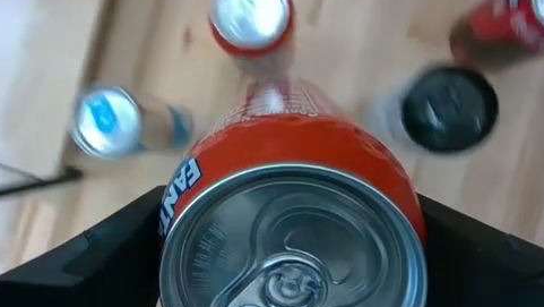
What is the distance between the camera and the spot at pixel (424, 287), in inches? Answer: 3.0
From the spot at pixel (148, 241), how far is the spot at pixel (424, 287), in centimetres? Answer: 6.0
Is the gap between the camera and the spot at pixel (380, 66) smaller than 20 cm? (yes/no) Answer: No.
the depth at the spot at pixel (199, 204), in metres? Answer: 0.073
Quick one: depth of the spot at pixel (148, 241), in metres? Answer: 0.082
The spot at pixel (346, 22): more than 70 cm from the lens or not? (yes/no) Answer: No.
